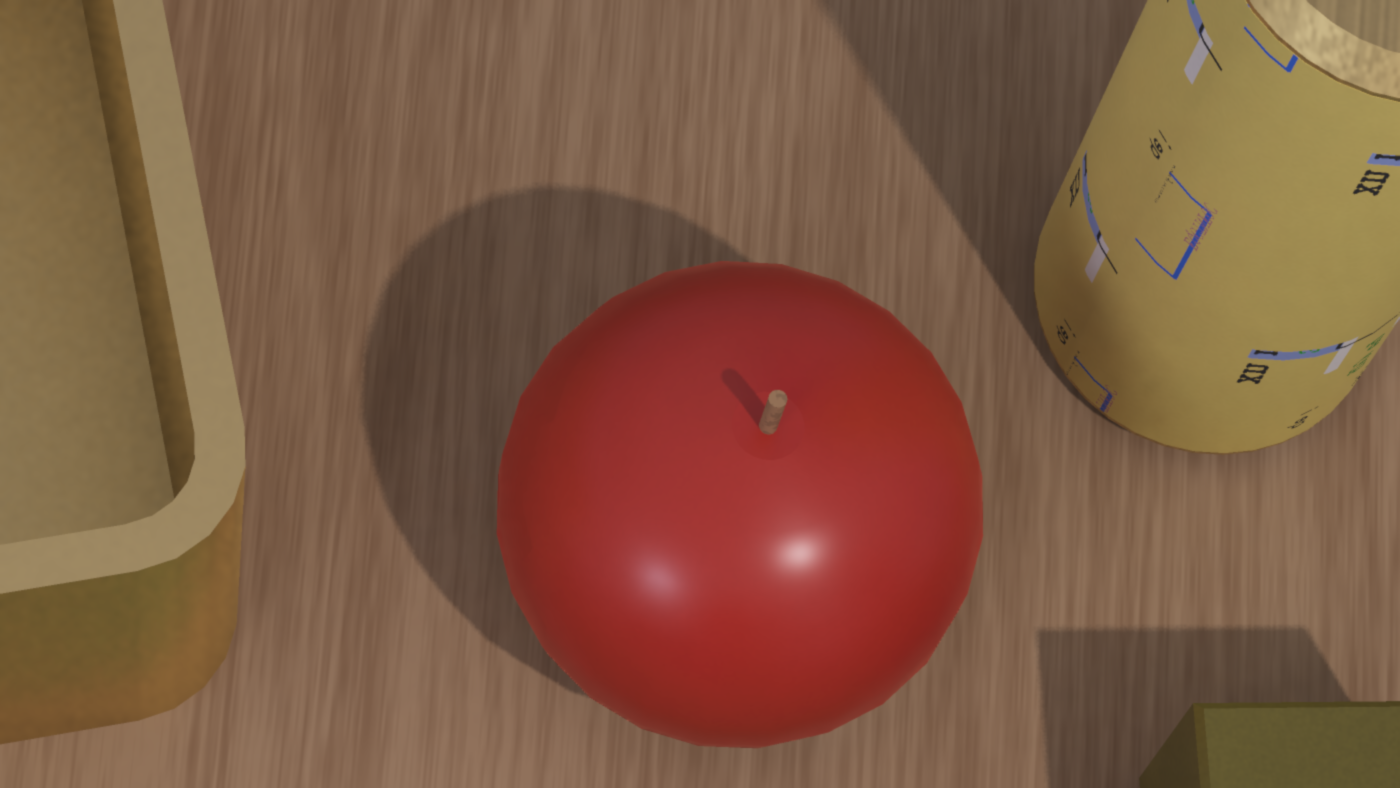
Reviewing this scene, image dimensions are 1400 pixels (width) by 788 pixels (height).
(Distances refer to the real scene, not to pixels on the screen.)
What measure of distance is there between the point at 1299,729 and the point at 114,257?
0.19m

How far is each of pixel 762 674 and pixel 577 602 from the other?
0.03 m

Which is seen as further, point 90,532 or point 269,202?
point 269,202

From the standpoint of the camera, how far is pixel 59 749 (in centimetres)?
64.5

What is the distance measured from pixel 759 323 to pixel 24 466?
0.380ft

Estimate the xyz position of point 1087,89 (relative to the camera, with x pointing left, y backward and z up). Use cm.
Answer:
(-6.0, -70.1, 4.7)

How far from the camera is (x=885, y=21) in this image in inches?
27.63

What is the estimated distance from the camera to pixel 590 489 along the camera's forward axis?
0.61 meters

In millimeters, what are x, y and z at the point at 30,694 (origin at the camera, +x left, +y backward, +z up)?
(93, -625, -42)

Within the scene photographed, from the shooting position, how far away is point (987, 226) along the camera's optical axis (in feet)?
2.27

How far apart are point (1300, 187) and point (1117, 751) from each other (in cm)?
11.0

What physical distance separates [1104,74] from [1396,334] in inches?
2.39

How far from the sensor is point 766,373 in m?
0.61

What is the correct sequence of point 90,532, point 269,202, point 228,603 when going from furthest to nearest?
1. point 269,202
2. point 228,603
3. point 90,532

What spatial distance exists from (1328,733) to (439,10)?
0.588ft

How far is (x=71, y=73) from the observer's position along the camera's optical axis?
0.68 m

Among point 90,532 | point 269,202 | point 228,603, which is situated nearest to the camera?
point 90,532

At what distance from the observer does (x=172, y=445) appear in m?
0.64

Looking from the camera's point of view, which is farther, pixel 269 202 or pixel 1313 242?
pixel 269 202

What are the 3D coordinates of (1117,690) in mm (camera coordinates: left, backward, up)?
(-62, -666, -44)

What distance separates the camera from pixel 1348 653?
0.67 metres

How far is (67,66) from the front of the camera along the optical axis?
26.77 inches
